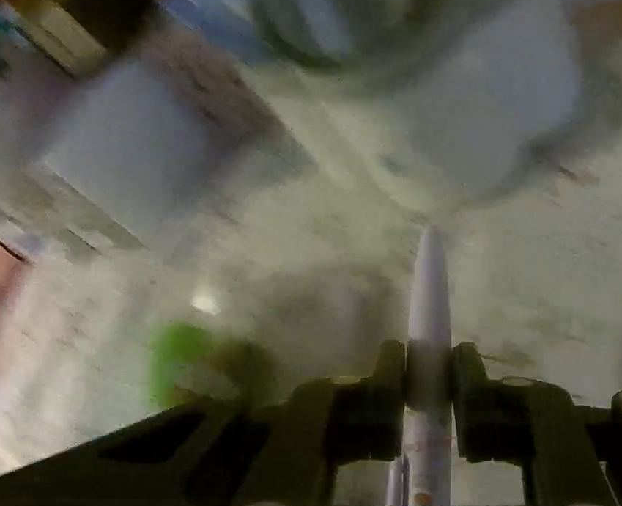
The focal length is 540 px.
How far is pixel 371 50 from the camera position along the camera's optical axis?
0.19 m

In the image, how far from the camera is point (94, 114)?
12.63 inches

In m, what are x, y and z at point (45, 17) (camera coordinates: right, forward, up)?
(-0.184, 0.308, 0.148)

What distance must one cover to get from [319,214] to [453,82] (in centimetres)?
12.1

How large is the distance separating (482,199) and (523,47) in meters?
0.07

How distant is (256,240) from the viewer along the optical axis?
0.31 metres

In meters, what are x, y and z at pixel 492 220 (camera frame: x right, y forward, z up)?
(0.078, 0.227, 0.014)

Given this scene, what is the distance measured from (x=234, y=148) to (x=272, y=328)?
0.15 meters

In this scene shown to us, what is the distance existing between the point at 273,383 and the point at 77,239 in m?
0.22

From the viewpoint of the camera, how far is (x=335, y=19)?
0.19m

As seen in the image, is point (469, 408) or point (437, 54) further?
point (437, 54)

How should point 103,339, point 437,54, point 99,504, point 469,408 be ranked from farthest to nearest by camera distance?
point 103,339, point 437,54, point 469,408, point 99,504

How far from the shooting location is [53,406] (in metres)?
0.34

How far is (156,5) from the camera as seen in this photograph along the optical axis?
0.34m

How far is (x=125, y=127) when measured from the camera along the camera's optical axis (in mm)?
339

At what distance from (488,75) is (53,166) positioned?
0.25 metres

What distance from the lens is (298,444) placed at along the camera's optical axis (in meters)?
0.07

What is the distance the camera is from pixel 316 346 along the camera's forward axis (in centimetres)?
24.7

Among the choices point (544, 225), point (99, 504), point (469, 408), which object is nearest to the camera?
point (99, 504)

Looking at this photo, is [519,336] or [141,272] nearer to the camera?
[519,336]

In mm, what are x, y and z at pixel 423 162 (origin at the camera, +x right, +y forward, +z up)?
(45, 214, 36)

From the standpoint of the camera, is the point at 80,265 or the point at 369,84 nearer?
the point at 369,84
